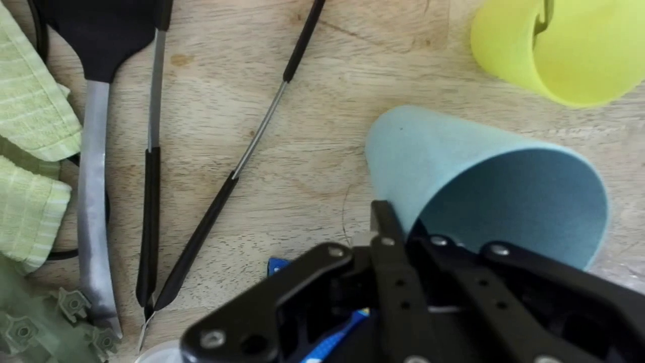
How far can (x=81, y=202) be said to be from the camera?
0.781ft

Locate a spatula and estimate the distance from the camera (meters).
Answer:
[94,161], 0.234 meters

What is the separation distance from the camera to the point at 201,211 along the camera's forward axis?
0.918ft

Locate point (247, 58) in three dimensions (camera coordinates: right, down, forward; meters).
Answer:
(-0.052, -0.083, 0.244)

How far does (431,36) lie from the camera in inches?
9.97

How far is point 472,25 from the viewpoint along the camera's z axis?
25.4 centimetres

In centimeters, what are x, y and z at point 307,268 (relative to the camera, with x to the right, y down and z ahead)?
(-0.5, 2.6, 11.1)

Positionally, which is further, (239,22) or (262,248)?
(262,248)

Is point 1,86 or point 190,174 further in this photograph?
point 190,174

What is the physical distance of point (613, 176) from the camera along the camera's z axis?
0.31 meters

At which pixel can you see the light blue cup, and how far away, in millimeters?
[443, 146], 155 millimeters

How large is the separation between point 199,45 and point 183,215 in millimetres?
123

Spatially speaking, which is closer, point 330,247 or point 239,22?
point 330,247

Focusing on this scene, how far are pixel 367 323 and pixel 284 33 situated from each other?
20.3 cm

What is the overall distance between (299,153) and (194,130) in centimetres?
7.5

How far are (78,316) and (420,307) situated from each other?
280 millimetres

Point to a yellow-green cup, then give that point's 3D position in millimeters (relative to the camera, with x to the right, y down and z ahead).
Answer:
[509, 46], at (99, -75, 200)

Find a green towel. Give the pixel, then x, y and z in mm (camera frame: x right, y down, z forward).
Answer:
(35, 101), at (-170, -48, 217)

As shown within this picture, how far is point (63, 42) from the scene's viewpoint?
22.8cm

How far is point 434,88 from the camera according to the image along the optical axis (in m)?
0.27

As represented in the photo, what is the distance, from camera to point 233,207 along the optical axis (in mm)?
282
